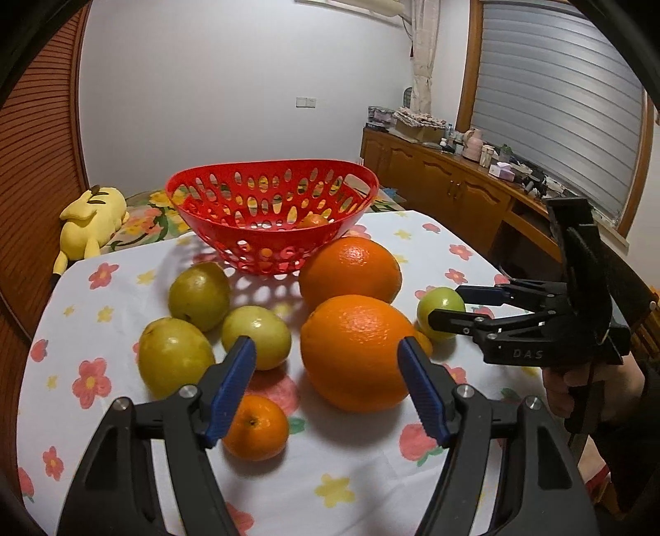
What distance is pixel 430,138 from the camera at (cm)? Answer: Approx. 157.1cm.
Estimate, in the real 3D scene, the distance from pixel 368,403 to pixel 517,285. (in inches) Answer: Approx. 7.1in.
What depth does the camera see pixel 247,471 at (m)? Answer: Approx. 0.126m.
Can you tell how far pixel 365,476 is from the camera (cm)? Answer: Approx. 13.2cm.
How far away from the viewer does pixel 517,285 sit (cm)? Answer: Approx. 19.3cm.
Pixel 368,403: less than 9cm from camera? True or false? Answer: False.
